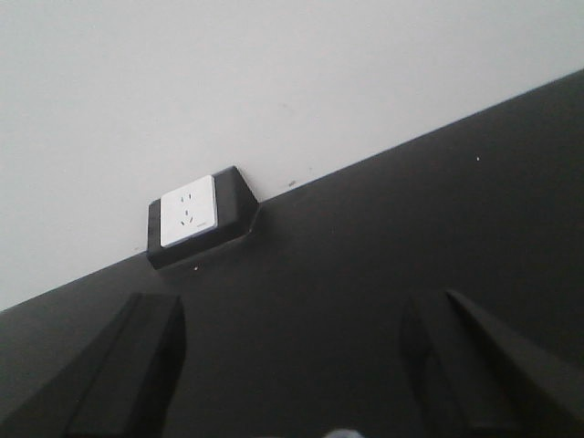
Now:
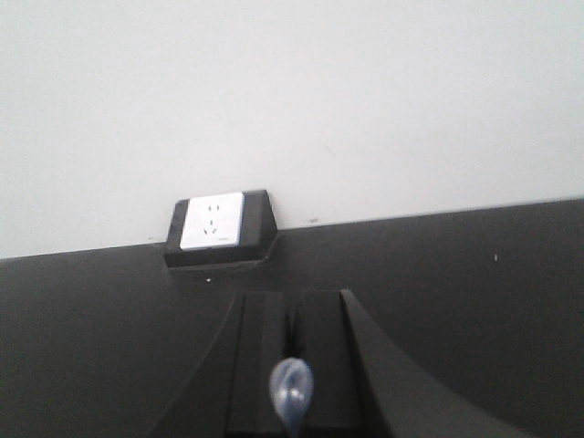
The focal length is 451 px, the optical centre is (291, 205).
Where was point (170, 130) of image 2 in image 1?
[120, 131]
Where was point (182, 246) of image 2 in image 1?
[163, 244]
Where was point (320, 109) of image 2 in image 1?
[263, 64]
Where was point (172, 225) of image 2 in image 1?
[150, 227]
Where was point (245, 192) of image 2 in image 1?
[213, 174]
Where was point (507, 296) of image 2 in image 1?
[496, 190]
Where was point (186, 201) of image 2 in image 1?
[158, 200]
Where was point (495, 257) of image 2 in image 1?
[477, 158]
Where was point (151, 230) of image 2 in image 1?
[134, 239]
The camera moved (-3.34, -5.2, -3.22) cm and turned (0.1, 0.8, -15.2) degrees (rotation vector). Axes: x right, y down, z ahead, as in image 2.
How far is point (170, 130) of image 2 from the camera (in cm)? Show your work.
Same point in image 1: (120, 131)
Lens distortion: small
With the camera's turn undone = (120, 131) rotated by (-0.1, -0.8, 15.2) degrees = (138, 88)
Disparity in y = 88 - 130 = -42 px
Pixels from centre = 88 - 205 = -117 px
Depth = (focal length × move down - pixels from centre × move ahead) / disparity = (451 × (-5.2) - (-117) × (-3.22)) / (-42) = (-2345.2 - 376.74) / (-42) = -2721.94 / (-42) = 64.8 cm
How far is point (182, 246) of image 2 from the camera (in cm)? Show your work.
Same point in image 1: (163, 244)
Lens distortion: small
With the camera's turn undone = (163, 244) rotated by (-0.1, -0.8, 15.2) degrees = (150, 209)
Disparity in y = 209 - 246 = -37 px
Pixels from centre = 209 - 205 = 4 px
Depth = (focal length × move down - pixels from centre × move ahead) / disparity = (451 × (-5.2) - 4 × (-3.22)) / (-37) = (-2345.2 - (-12.88)) / (-37) = -2332.32 / (-37) = 63.0 cm
